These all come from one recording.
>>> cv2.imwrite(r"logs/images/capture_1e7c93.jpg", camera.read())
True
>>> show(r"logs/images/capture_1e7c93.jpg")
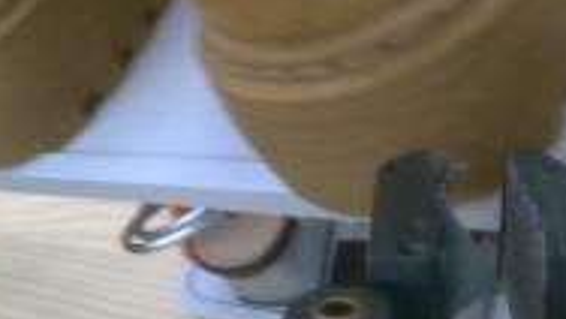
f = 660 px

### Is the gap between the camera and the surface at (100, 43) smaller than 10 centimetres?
Nope

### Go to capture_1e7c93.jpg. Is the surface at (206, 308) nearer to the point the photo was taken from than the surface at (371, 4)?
Nope

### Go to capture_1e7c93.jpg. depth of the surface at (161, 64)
Estimated at 23.3 centimetres.

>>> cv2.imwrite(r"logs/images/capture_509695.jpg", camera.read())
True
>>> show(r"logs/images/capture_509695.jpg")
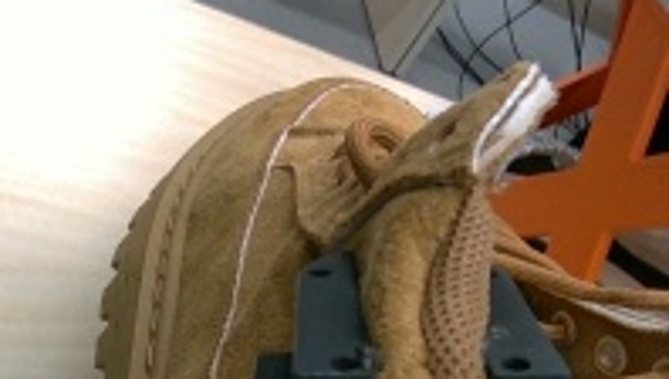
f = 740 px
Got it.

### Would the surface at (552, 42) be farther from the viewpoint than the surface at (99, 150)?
Yep

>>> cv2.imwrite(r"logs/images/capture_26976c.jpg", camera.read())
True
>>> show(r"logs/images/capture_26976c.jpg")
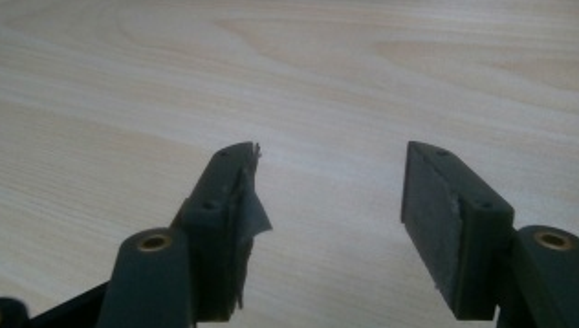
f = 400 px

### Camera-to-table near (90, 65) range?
21.8 centimetres, roughly.

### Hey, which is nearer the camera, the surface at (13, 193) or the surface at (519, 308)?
The surface at (519, 308) is nearer the lens.

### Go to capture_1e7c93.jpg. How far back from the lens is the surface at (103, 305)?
It's roughly 43.3 centimetres from the lens.

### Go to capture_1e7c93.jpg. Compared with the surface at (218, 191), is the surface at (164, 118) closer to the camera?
Nope

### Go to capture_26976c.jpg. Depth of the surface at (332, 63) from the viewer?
17.7 centimetres, roughly.

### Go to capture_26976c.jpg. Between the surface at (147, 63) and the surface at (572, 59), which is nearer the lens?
The surface at (572, 59) is closer to the camera.

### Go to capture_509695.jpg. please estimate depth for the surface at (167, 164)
That's 34.4 centimetres.

